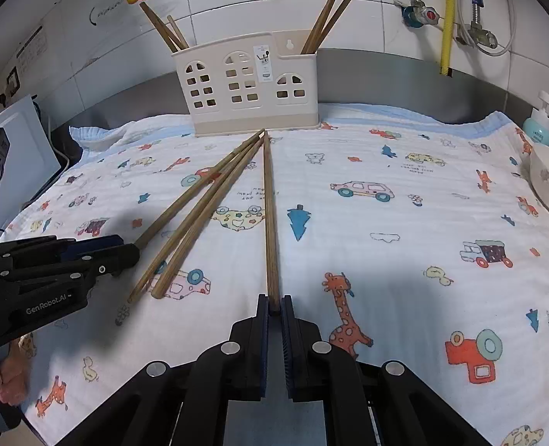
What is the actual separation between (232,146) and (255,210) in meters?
0.138

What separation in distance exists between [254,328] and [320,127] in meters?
0.290

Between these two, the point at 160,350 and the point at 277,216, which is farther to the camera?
the point at 277,216

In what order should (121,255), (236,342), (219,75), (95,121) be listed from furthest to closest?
(95,121) > (219,75) > (121,255) > (236,342)

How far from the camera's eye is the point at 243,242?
16.4cm

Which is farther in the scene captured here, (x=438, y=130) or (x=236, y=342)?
(x=438, y=130)

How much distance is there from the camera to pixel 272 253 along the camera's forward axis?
0.150 meters

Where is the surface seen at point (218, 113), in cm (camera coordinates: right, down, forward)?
(-7.8, -15.7, 30.7)

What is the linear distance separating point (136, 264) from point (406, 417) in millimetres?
187

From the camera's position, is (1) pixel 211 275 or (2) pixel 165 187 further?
(2) pixel 165 187

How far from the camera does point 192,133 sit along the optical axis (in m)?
0.359

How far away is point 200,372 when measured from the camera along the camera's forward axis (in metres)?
0.057

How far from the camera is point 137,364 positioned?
0.337 ft

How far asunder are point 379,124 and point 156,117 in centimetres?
38.8

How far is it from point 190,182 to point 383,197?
0.611 feet

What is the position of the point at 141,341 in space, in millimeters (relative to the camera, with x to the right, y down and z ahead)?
(-80, 70, 114)

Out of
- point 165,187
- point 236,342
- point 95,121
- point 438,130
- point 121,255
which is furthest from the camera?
point 95,121

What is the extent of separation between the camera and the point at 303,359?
68mm

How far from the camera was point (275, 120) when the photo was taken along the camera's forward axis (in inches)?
12.06

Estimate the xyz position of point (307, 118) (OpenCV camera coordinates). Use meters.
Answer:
(0.045, -0.143, 0.302)

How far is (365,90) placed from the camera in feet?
1.142

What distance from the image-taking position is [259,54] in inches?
9.41

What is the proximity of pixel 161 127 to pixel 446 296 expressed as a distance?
47.1 centimetres
